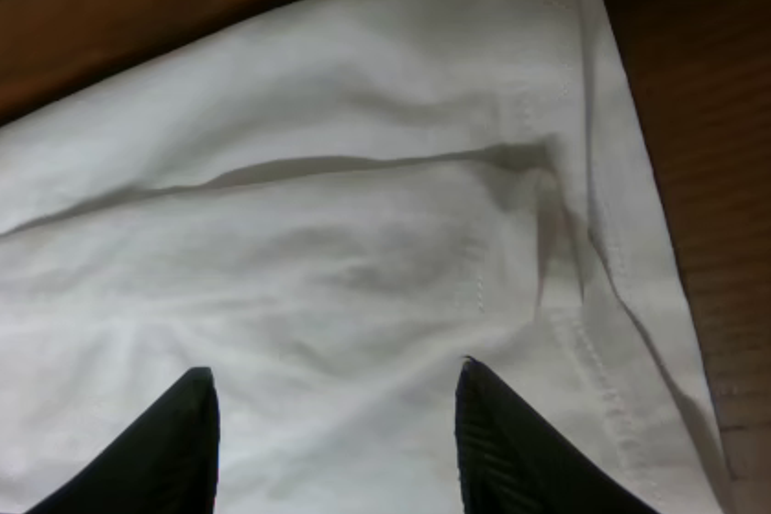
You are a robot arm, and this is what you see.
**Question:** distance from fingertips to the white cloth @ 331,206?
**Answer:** Roughly 96 millimetres.

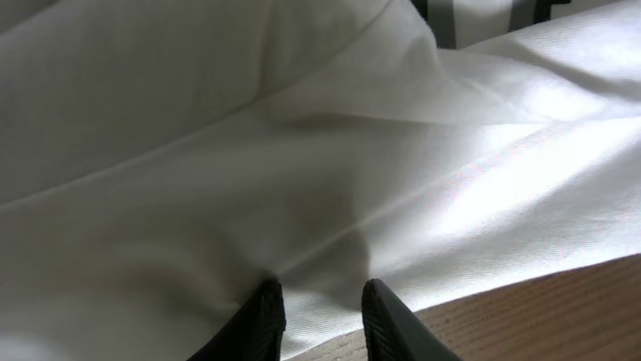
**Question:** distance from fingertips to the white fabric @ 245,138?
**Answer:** Roughly 50 millimetres.

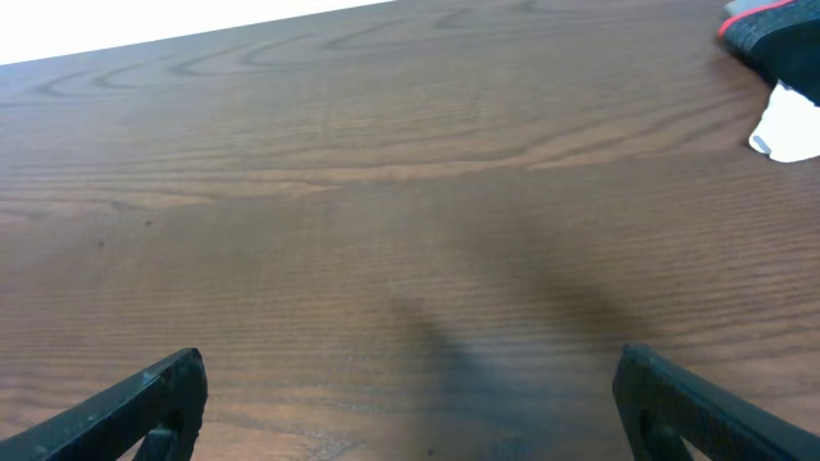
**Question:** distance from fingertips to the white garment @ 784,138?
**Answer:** Roughly 324 millimetres.

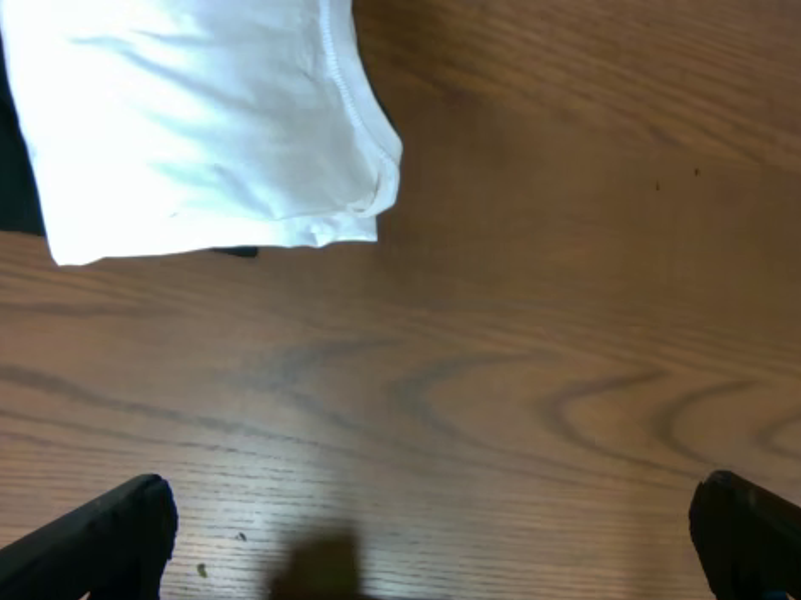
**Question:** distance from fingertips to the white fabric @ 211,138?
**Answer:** Roughly 264 millimetres.

